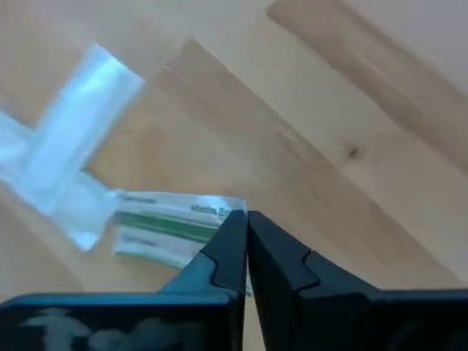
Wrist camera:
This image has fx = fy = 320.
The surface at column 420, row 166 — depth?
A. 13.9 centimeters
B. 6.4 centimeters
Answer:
A.
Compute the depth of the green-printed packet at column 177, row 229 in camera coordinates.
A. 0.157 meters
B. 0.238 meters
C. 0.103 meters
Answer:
A.
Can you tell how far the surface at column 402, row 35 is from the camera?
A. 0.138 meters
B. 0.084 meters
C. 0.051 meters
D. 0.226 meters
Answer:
A.
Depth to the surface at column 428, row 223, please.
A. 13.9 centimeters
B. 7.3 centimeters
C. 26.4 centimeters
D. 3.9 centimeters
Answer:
A.
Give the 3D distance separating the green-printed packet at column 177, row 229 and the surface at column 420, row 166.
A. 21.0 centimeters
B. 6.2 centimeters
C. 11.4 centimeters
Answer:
C.
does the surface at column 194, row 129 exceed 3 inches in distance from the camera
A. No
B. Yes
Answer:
B.
